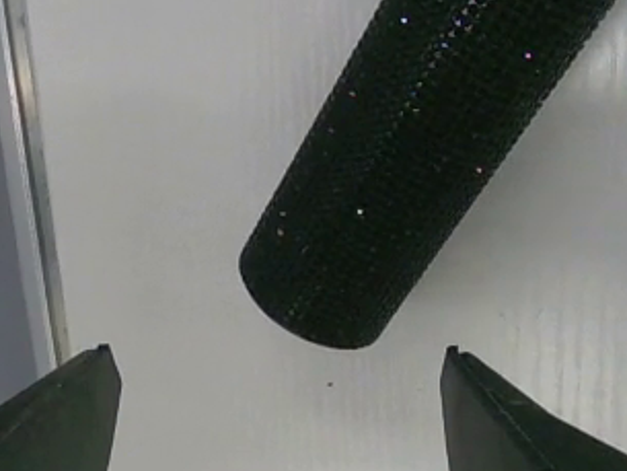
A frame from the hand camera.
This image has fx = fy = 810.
Give me the depth of the black microphone at 473,33.
A: 8 cm
B: 15 cm
B
does the camera sit more than 8.6 cm from the spot at 397,7
A: Yes
B: No
A
Measure the straight-line distance from the spot at 50,445 to the black microphone at 473,33.
A: 5 cm
B: 10 cm
B
How far back from the lens is the spot at 159,3?
A: 13 cm
B: 22 cm
B
How far into the scene is the spot at 50,445, counting from the camera?
A: 7 cm
B: 17 cm
C: 11 cm
D: 25 cm
C
